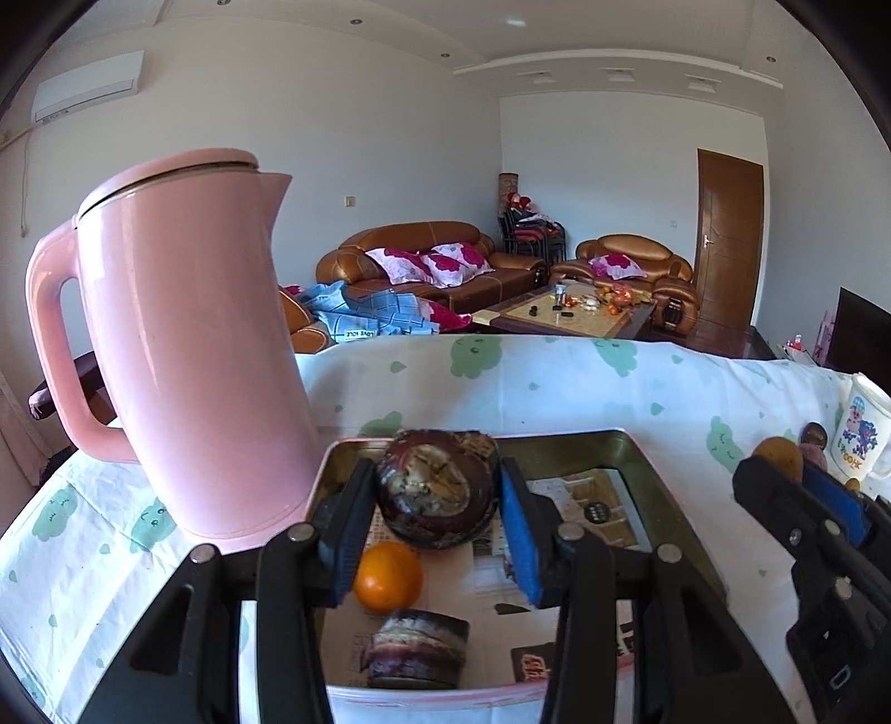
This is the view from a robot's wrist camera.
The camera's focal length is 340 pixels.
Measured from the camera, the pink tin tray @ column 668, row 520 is 14.9 centimetres away.
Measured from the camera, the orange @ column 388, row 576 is 13.9 centimetres away.
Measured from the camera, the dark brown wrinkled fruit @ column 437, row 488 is 9.9 centimetres away.
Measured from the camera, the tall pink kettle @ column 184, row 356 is 13.5 centimetres away.
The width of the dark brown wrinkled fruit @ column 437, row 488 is 3.8 centimetres.
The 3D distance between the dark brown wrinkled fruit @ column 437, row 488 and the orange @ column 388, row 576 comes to 7.5 centimetres.
